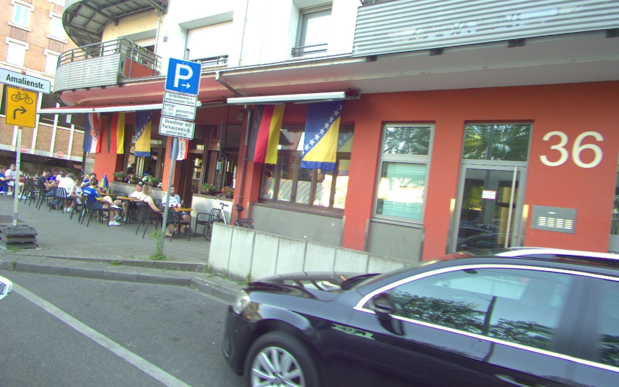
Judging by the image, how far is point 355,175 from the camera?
277 inches

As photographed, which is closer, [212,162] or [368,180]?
[368,180]

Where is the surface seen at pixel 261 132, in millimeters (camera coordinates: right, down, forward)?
(-1242, -1679, 7947)

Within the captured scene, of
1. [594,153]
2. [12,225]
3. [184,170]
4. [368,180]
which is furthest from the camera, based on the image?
[184,170]

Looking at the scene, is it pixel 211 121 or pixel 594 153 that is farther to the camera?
pixel 211 121

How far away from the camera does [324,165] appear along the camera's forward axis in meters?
7.21

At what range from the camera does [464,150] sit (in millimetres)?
6144

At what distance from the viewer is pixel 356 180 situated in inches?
276

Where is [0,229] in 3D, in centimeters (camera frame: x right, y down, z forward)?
(-703, 60, 721)

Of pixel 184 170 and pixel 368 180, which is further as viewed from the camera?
pixel 184 170

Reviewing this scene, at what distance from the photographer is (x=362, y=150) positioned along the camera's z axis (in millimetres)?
6996

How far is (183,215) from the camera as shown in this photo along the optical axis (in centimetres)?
881

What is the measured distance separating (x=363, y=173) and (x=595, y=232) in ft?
13.2

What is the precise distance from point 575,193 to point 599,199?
0.32 metres

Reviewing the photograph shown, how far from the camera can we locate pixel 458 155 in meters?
6.06

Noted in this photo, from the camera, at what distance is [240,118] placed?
8.81 m

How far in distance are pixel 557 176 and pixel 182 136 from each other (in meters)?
6.55

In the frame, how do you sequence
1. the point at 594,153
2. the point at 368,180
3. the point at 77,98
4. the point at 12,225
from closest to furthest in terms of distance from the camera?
the point at 594,153 < the point at 368,180 < the point at 12,225 < the point at 77,98

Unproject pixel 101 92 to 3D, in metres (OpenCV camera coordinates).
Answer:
(-6.79, -3.42, 10.29)

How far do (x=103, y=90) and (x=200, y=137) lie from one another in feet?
11.4

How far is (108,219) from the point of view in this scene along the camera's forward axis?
8.81 m

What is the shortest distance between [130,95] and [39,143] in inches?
1076

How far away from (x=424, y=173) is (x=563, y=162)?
2233mm
